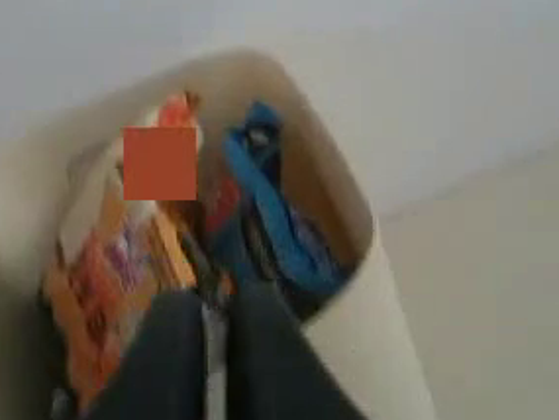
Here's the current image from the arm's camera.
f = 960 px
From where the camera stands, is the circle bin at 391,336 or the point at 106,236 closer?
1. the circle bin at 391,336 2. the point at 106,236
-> 1
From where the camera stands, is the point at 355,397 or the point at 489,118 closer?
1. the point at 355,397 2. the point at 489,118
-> 1
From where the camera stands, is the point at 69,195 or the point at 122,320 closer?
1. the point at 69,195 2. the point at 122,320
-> 2
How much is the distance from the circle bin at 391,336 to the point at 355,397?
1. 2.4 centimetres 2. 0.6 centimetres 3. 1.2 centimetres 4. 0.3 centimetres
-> 1
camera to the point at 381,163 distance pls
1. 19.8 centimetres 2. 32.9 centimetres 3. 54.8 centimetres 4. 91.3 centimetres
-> 3
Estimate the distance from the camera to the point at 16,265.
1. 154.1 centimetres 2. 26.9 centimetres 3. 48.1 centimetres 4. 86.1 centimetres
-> 3
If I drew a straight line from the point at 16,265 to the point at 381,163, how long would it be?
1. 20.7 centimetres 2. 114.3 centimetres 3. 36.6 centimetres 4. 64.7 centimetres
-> 1
